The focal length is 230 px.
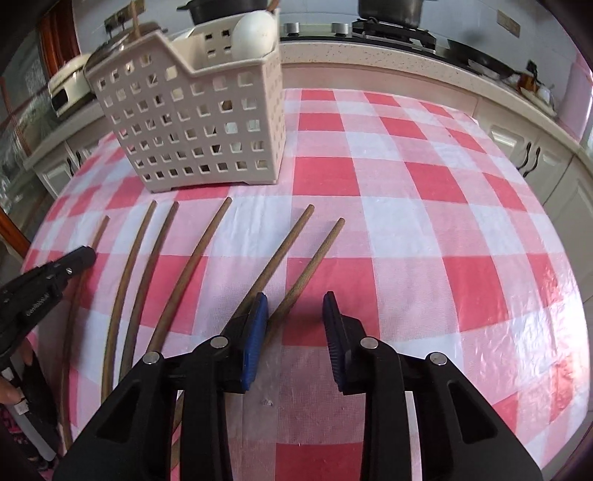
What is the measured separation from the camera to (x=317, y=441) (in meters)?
0.09

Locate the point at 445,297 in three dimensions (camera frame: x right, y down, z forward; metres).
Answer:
(0.098, 0.035, 0.127)

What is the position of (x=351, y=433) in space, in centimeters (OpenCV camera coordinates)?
(2.8, 9.9, 8.7)

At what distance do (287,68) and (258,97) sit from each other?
0.29 metres

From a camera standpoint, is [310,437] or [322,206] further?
[322,206]

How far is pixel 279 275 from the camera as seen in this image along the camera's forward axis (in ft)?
0.47

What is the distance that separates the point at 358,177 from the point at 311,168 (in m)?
0.04

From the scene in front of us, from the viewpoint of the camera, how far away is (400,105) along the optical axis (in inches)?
12.06

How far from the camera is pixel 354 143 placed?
229 mm

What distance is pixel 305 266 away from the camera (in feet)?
0.48

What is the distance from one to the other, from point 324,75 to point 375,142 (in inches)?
8.50

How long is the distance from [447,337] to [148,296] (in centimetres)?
20.2

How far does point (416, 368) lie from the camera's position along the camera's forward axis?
0.204ft

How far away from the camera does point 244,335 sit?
80 millimetres

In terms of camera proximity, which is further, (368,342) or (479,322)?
(479,322)

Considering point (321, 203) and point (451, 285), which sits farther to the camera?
point (321, 203)

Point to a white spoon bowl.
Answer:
[256, 33]

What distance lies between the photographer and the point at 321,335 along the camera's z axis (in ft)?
0.40
